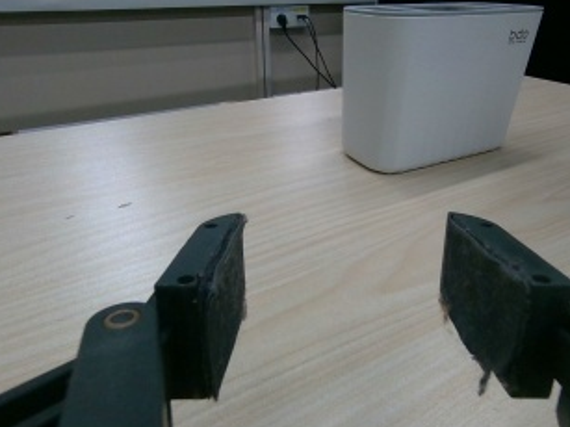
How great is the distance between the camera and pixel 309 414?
0.462 ft

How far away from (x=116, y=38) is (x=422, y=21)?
1353mm

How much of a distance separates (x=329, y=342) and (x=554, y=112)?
44.1cm

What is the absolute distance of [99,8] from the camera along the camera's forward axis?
4.206 ft

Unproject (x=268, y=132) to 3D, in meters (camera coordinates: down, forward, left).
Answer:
(-0.078, 0.390, 0.015)

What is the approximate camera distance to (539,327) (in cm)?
6.7

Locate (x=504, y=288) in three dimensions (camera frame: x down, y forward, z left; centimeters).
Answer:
(1.4, 7.3, -4.1)

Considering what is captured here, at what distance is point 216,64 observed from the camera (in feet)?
5.06

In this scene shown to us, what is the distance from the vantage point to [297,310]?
184mm

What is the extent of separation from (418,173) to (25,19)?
1.36 m

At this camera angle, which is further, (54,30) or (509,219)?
(54,30)

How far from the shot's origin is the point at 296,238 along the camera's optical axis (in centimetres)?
23.4

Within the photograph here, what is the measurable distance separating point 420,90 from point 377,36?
46 millimetres

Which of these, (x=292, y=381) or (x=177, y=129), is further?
(x=177, y=129)

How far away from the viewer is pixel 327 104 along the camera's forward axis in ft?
1.55

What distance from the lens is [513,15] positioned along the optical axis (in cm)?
26.9

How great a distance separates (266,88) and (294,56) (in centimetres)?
17.4

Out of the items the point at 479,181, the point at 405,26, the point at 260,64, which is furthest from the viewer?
the point at 260,64

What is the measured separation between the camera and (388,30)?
252 mm

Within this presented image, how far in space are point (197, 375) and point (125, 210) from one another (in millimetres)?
214

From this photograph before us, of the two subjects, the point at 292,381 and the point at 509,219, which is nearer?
the point at 292,381

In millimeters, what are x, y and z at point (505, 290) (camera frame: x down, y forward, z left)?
(14, 73, -41)

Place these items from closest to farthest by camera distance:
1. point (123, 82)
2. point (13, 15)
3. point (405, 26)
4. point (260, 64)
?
point (405, 26) → point (13, 15) → point (123, 82) → point (260, 64)
